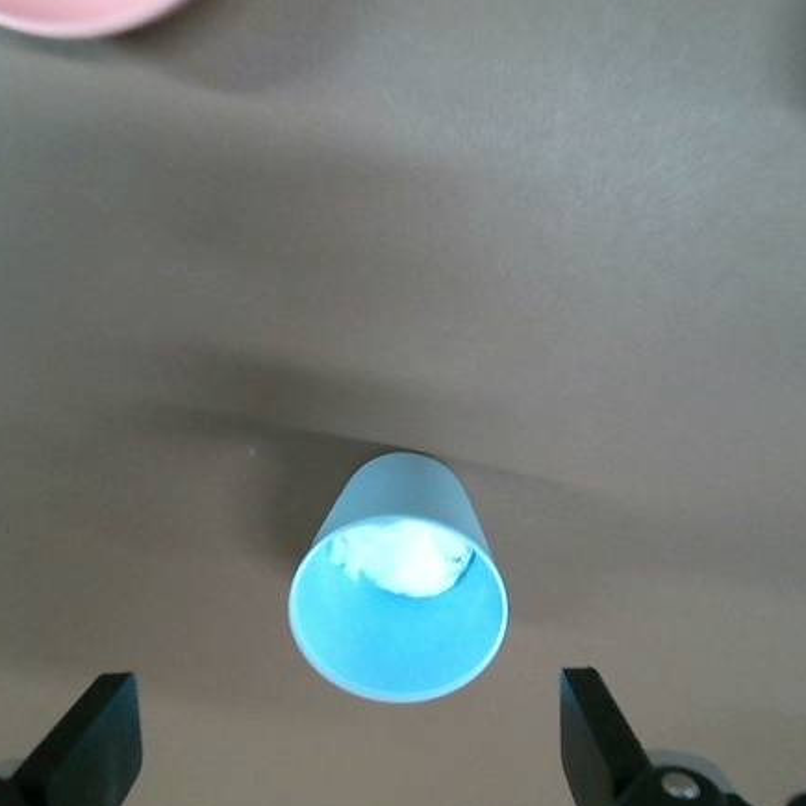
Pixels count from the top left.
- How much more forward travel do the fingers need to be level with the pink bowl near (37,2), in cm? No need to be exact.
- Approx. 8 cm
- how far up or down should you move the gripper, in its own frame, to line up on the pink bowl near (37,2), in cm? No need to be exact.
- 18 cm up
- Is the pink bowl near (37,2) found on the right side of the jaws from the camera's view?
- No
